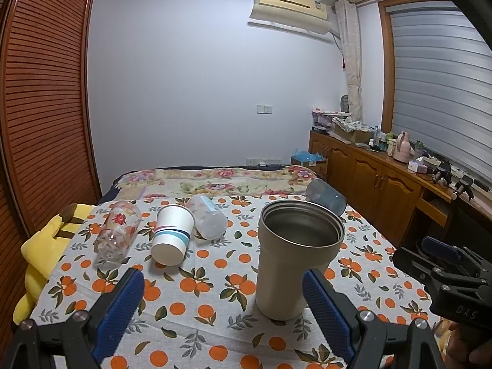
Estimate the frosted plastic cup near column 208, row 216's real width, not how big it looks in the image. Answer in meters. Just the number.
0.051
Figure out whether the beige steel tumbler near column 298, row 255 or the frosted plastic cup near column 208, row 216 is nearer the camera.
beige steel tumbler
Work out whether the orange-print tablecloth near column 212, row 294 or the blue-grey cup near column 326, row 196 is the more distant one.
blue-grey cup
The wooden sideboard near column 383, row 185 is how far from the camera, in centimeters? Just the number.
128.2
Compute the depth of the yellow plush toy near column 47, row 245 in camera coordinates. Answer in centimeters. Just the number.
42.9
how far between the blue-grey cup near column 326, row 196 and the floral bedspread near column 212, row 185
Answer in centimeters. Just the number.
89.5
